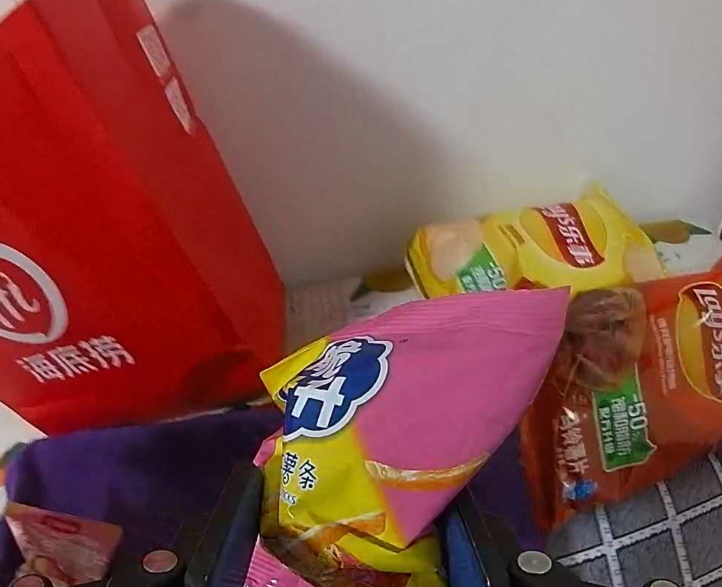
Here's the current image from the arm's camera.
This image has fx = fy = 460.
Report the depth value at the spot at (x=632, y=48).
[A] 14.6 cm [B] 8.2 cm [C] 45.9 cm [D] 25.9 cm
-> D
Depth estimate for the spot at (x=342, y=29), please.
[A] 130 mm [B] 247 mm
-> B
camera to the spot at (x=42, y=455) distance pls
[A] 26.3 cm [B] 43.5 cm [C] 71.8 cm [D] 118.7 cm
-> A
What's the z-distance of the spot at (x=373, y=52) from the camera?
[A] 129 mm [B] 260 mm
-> B
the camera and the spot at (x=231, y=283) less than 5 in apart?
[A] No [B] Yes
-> A
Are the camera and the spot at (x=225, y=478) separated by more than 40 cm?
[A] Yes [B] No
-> B
